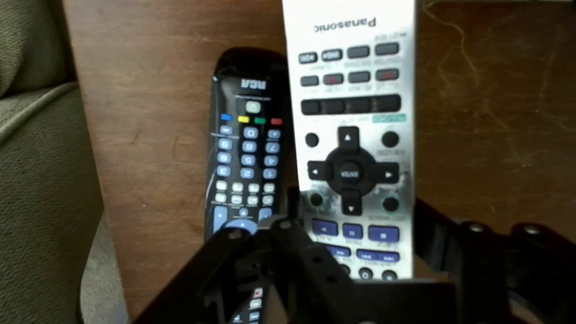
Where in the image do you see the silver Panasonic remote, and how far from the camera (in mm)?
(351, 143), 137 mm

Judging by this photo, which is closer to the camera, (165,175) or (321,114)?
(321,114)

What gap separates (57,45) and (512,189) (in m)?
0.50

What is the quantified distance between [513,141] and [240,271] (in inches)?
9.93

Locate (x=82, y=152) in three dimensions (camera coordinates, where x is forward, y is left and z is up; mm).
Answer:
(353, 221, 13)

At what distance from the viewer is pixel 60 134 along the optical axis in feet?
1.10

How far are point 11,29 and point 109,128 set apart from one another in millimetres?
226

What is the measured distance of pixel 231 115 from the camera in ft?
0.63

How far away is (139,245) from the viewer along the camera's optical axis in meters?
0.24

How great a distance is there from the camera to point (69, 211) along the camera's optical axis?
313 mm

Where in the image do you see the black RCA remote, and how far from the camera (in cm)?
[245,148], 19.9 cm

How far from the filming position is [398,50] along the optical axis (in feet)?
0.41

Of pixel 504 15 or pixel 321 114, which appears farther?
pixel 504 15

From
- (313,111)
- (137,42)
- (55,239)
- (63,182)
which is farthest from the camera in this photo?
(63,182)

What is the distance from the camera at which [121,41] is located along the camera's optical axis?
198mm

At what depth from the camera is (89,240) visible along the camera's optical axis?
352mm

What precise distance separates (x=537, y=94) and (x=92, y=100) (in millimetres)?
317

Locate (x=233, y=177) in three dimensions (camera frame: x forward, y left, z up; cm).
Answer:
(20.6, 3.5, -0.8)

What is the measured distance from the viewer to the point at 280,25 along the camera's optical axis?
0.21m
